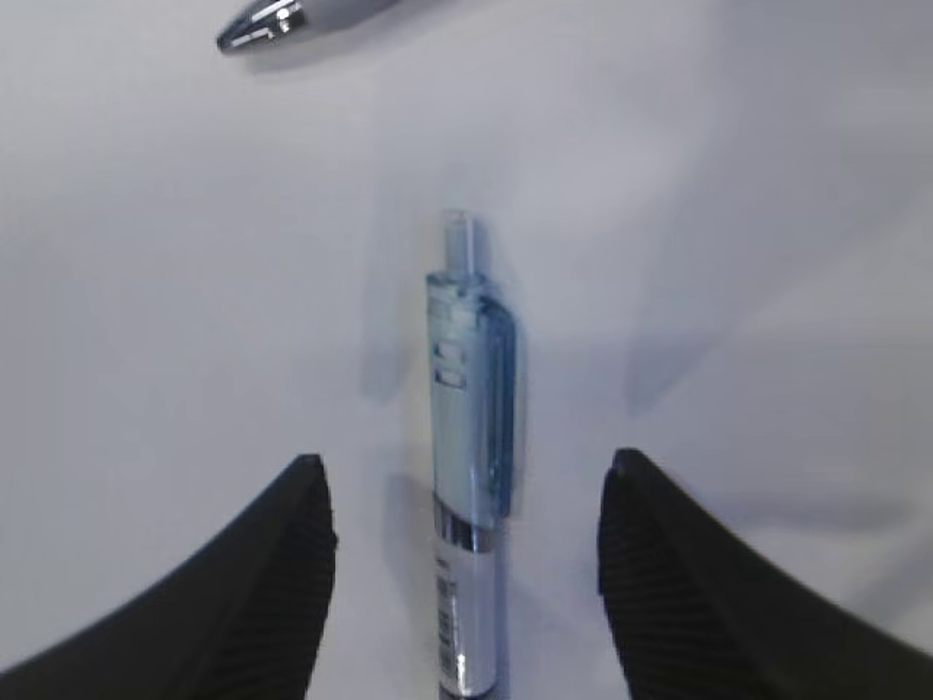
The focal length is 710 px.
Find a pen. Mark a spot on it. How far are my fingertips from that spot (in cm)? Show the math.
Where the fingertips would meet: pixel (462, 472), depth ~ 12.1 cm
Pen: pixel (471, 328), depth ~ 12.4 cm
Forward = object depth - fingertip depth = 12.4 - 12.1 = 0.3 cm
Right of the fingertips ~ 0.2 cm
Down from the fingertips ~ -2.4 cm
Total distance = sqrt(forward**2 + right**2 + down**2) = sqrt(0.3**2 + 0.2**2 + (-2.4)**2) = 2.4 cm
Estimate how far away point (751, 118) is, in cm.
12.2
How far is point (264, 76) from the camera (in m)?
0.124
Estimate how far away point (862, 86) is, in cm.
12.0
